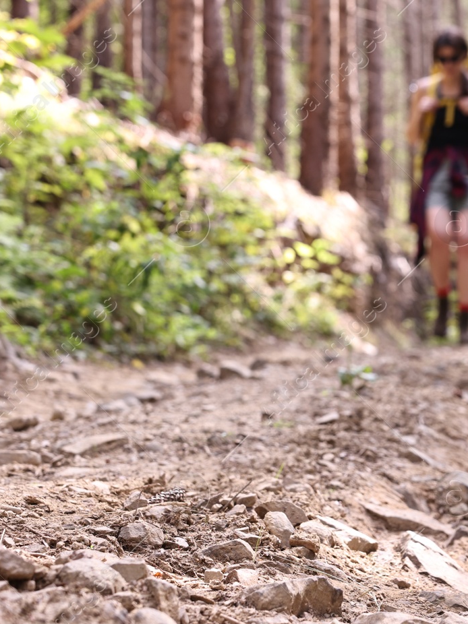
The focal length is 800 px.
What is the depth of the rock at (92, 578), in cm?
185.6
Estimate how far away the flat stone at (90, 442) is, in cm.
336.3
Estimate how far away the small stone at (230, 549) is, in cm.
231.1
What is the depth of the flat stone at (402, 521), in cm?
295.9
